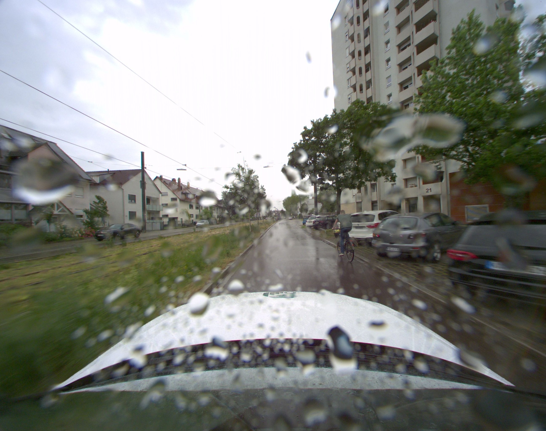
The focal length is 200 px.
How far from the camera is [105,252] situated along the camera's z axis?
1076 cm

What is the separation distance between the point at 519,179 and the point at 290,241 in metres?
11.4

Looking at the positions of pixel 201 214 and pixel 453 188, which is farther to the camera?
pixel 201 214

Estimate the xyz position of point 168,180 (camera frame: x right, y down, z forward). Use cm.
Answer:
(-2851, -872, 5365)

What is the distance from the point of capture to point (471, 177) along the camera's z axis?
11.0 m

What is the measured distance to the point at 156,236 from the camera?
17756mm

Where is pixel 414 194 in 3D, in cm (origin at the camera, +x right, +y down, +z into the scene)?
(1811, -253, 2691)

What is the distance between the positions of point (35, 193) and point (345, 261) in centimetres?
2926

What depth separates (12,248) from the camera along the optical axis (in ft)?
48.4

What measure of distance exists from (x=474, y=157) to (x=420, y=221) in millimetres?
8011

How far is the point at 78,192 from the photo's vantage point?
24.9 meters

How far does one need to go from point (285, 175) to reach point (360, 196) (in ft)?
61.4

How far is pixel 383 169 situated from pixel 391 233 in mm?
11082

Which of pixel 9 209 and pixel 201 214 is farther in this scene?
pixel 201 214

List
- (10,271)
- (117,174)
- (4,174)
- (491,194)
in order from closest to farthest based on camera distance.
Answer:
(10,271), (491,194), (4,174), (117,174)

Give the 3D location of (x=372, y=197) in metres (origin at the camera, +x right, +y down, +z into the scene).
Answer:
(14.67, -2.47, 31.16)

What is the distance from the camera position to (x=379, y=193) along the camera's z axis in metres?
30.4

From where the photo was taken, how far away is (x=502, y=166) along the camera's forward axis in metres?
8.34

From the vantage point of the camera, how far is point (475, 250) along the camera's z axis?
3.12 m

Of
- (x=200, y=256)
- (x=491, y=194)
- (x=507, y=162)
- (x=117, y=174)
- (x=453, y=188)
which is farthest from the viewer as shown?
(x=117, y=174)

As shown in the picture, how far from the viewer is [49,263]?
8.41 meters

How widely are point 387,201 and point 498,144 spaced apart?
951 inches
